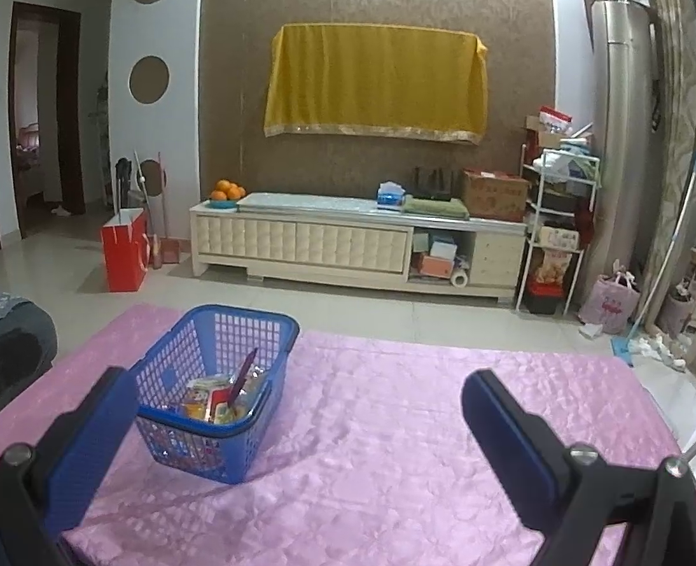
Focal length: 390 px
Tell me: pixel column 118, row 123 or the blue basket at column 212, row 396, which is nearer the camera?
the blue basket at column 212, row 396
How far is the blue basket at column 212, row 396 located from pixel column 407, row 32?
around 1.91 metres
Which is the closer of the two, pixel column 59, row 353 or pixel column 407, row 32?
pixel column 59, row 353
